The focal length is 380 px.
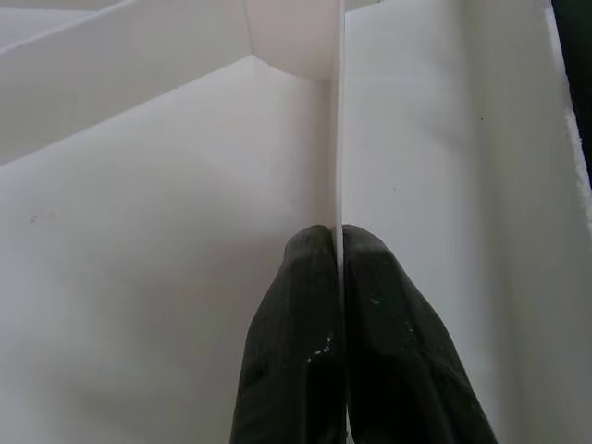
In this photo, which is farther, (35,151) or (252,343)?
(35,151)

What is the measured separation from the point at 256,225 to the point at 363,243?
0.055 meters

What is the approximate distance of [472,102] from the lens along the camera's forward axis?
0.146m

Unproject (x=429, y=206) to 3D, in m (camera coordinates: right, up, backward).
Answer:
(0.045, 0.005, -0.128)

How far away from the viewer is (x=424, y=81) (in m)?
0.156

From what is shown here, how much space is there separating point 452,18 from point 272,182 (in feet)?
0.381

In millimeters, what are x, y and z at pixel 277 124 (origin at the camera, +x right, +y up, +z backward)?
(-7, 38, -148)

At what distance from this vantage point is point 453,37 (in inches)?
6.43

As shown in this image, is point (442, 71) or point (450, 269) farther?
point (442, 71)

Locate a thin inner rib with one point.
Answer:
(337, 139)

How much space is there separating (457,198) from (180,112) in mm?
113

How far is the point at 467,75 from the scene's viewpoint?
15.2 centimetres

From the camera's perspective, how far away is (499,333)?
10.4 cm

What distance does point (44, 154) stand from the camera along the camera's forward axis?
15.4 cm

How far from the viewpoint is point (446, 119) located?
14.3 cm

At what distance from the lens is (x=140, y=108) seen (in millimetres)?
156

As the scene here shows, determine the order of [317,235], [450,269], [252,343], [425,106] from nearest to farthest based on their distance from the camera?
[252,343] → [317,235] → [450,269] → [425,106]

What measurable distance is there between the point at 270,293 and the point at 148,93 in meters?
0.123
